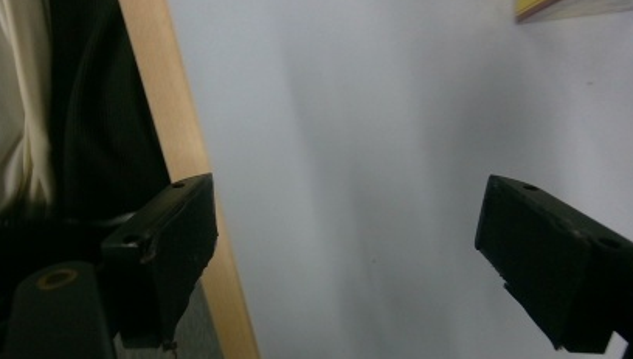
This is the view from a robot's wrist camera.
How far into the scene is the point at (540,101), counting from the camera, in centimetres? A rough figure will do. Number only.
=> 17
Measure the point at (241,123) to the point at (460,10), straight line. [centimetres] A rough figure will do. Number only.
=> 13
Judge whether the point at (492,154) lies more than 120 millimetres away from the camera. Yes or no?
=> Yes.
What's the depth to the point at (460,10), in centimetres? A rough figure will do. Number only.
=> 17
